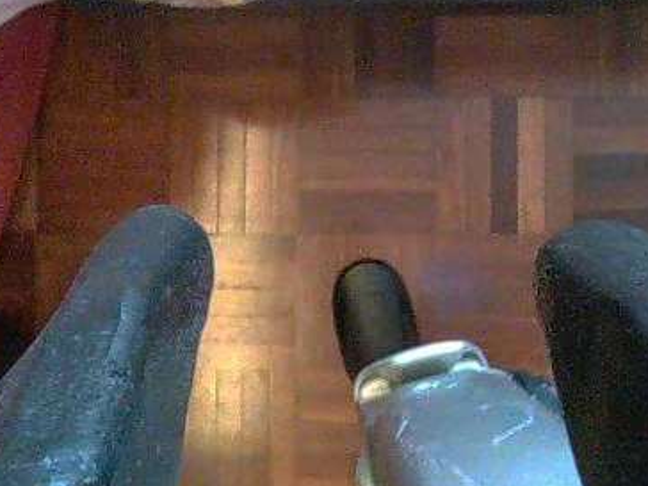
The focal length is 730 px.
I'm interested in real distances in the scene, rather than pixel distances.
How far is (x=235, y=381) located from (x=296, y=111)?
0.871 feet

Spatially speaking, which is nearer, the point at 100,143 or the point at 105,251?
the point at 105,251

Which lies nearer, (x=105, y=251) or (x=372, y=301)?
(x=105, y=251)

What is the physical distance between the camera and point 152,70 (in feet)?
2.27

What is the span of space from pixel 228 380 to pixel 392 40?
1.182 ft

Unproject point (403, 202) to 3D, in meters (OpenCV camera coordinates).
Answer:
(0.076, -0.039, 0.684)

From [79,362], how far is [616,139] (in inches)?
26.95

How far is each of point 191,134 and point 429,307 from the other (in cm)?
28.1

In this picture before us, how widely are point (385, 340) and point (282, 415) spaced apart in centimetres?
13.5

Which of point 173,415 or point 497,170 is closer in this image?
point 173,415

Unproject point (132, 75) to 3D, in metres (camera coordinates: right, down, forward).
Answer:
(-0.184, -0.162, 0.691)

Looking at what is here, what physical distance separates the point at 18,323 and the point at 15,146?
0.17m

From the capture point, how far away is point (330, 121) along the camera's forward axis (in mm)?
684

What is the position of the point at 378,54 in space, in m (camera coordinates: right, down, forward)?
(0.052, -0.180, 0.679)

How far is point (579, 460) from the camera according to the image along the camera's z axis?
0.09m

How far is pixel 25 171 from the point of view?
699 mm

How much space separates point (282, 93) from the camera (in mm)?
685

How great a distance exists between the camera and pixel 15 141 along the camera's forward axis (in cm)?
66.1

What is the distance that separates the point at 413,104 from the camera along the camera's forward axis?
680 mm

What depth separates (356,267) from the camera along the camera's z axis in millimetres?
680

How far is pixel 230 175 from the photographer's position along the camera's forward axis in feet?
2.27
